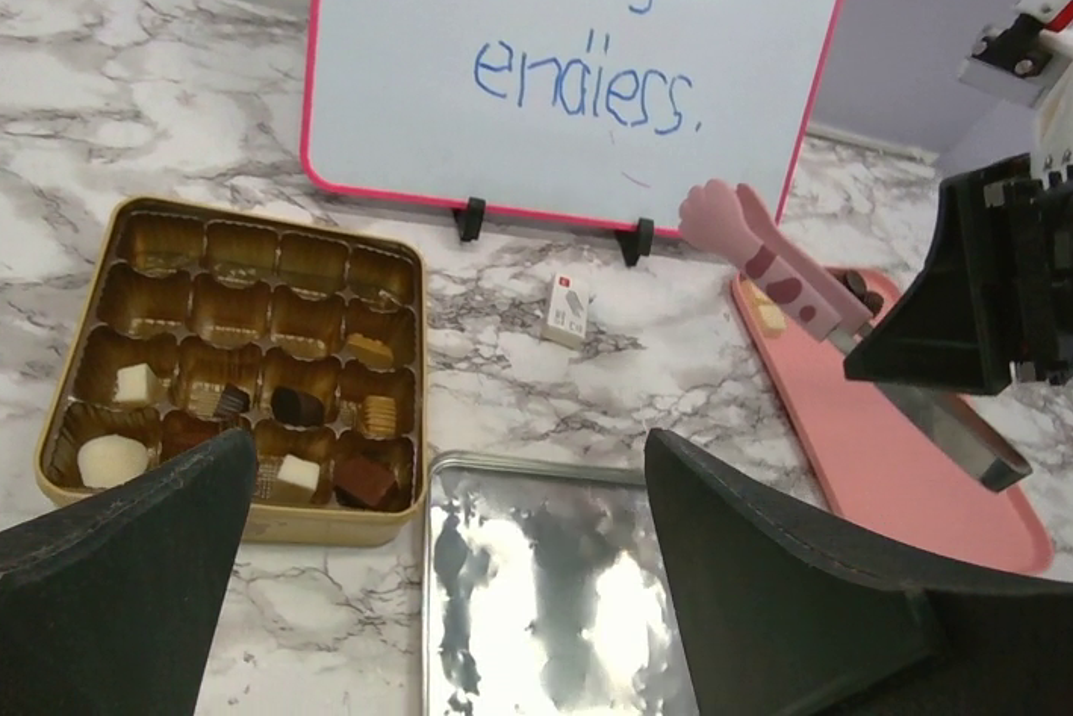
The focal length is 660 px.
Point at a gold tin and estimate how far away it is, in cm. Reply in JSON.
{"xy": [230, 300], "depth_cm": 38.3}
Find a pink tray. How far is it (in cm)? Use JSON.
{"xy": [895, 488], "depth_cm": 53.5}
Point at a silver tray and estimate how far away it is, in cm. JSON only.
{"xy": [547, 610], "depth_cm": 38.7}
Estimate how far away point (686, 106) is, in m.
0.53
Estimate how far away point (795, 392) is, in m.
0.55
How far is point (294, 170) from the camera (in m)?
0.49
